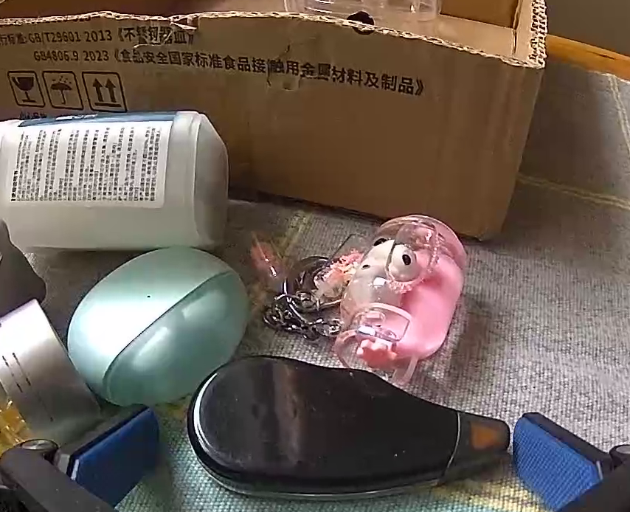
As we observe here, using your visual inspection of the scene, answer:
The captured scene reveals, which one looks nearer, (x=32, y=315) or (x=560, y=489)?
(x=560, y=489)

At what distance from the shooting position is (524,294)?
0.187m

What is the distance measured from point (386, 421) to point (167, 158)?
9.4cm

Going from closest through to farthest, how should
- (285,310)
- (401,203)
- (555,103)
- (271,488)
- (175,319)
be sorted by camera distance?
(271,488)
(175,319)
(285,310)
(401,203)
(555,103)

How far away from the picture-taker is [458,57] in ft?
0.514

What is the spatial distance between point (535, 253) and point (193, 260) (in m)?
0.128

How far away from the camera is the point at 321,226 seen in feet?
0.700

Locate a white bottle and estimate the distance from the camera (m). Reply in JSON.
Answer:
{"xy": [91, 178], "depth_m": 0.153}

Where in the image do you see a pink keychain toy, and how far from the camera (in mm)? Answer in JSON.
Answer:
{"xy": [400, 296], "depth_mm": 160}

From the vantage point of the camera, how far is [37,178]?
15.3 centimetres

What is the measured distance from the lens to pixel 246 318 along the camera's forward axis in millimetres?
170

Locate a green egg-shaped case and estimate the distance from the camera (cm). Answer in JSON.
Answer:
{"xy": [157, 324], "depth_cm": 15.2}

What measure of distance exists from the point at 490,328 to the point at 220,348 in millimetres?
89

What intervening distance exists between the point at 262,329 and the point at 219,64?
0.306 ft

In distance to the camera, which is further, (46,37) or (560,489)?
(46,37)

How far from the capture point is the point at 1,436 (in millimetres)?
119

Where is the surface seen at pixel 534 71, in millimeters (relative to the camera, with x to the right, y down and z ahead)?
(66, -57, 152)

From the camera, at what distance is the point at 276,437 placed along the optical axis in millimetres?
121

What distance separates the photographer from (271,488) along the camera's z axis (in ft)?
0.391

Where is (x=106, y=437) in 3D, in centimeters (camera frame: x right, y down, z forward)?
(-4.5, 3.8, 10.6)
